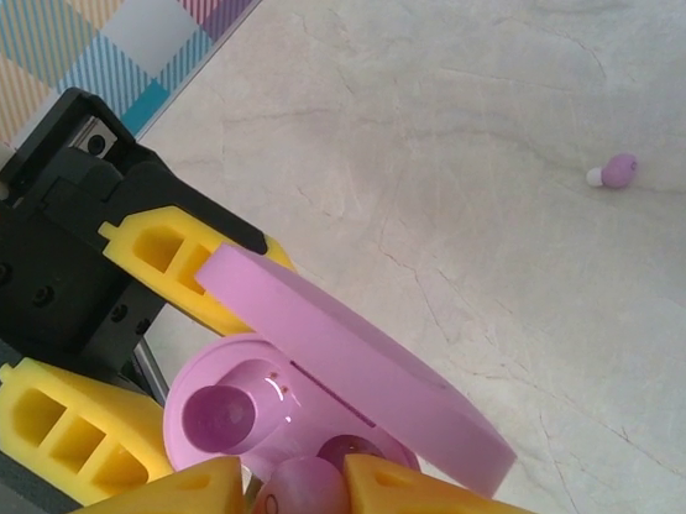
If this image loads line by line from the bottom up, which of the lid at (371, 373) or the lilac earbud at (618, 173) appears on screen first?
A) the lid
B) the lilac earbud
A
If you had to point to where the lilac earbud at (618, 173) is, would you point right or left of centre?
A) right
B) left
A
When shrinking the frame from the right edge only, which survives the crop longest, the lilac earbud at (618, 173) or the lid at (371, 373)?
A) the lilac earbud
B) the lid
B
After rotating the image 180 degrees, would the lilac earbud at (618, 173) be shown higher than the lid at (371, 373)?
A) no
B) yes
A
